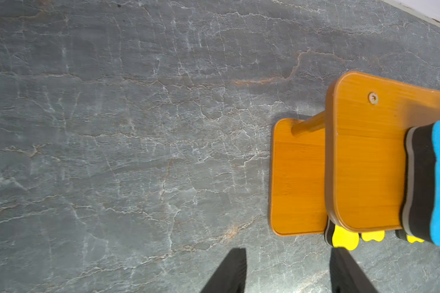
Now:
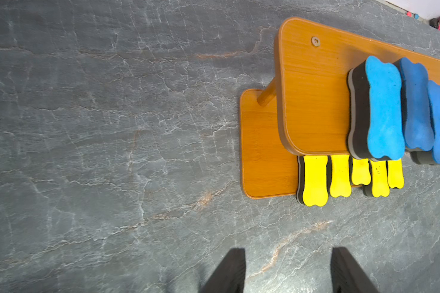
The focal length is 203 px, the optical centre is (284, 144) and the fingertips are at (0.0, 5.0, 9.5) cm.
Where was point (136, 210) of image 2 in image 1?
[165, 240]
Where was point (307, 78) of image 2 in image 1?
[361, 141]
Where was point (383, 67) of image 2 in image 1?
out of view
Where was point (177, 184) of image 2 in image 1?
[206, 215]
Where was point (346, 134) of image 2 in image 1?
[400, 206]
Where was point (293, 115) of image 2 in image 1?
[344, 186]
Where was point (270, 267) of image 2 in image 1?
out of view
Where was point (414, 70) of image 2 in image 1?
out of view
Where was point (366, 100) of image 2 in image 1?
[431, 175]
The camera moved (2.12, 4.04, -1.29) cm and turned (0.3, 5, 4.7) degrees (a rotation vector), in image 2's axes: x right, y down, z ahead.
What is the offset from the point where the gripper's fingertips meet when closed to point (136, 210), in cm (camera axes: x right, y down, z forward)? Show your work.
Same point in image 1: (165, 240)
Lens distortion: small
Corrected for the turn = (165, 240) rotated by (-0.3, -5, -4.7) degrees = (149, 258)
Disparity in y = 258 - 210 = 48 px
Pixels from centre = 258 - 144 = 114 px
Depth = (focal length × move down - pixels from centre × move ahead) / disparity = (203 × 4.04 - 114 × (-1.29)) / 48 = (820.12 - (-147.06)) / 48 = 967.18 / 48 = 20.1 cm
Right of the camera ≈ -14.7 cm
Down from the camera ≈ 6.2 cm
From the fingertips = (right, down, depth) - fingertips = (-14.7, 6.2, 20.1) - (0.0, 5.0, 9.5) = (-14.7, 1.2, 10.6) cm
If I closed now, would that point be between the fingertips? no
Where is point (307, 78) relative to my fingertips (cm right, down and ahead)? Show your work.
Same point in image 1: (361, 141)
Lens distortion: small
Corrected for the turn = (361, 141) rotated by (-0.3, -5, -4.7) degrees = (341, 137)
Disparity in y = 137 - 78 = 59 px
Pixels from centre = 137 - 144 = -7 px
Depth = (focal length × move down - pixels from centre × move ahead) / disparity = (203 × 4.04 - (-7) × (-1.29)) / 59 = (820.12 - 9.03) / 59 = 811.09 / 59 = 13.7 cm
Right of the camera ≈ 1.5 cm
Down from the camera ≈ -4.2 cm
From the fingertips = (right, down, depth) - fingertips = (1.5, -4.2, 13.7) - (0.0, 5.0, 9.5) = (1.5, -9.2, 4.2) cm
If I closed now, would that point be between the fingertips? no
